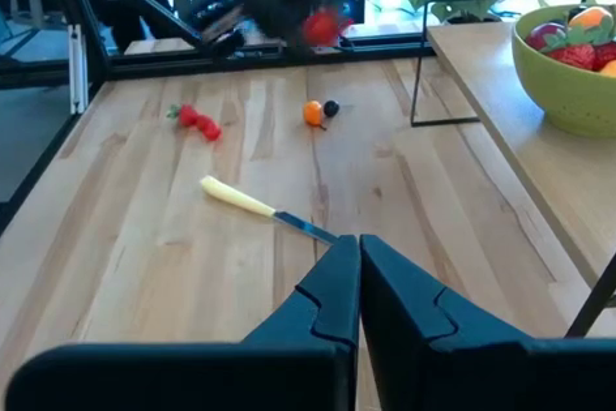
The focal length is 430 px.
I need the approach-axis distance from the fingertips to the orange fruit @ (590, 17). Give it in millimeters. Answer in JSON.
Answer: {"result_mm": 239}
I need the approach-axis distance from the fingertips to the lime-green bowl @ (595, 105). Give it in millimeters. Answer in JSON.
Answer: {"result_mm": 198}
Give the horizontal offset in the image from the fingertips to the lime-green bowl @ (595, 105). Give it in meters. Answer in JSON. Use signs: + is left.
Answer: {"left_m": -0.177}
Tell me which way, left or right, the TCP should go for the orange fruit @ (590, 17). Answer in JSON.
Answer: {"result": "right"}
